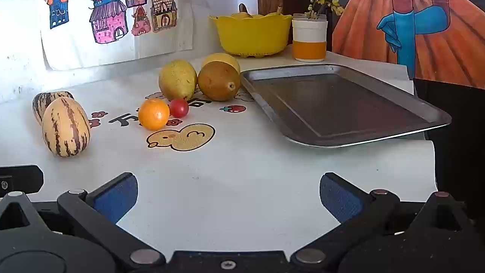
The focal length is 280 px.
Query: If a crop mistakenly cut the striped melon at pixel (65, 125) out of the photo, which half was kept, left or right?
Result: right
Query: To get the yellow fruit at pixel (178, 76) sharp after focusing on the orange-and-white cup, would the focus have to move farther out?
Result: no
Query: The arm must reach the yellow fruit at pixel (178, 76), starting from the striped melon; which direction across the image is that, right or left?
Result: right
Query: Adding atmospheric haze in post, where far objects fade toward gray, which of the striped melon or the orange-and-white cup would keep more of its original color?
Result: the striped melon
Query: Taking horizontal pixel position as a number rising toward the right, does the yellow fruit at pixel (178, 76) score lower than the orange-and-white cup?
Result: yes
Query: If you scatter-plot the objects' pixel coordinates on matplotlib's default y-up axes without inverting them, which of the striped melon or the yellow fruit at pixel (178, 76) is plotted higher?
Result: the striped melon
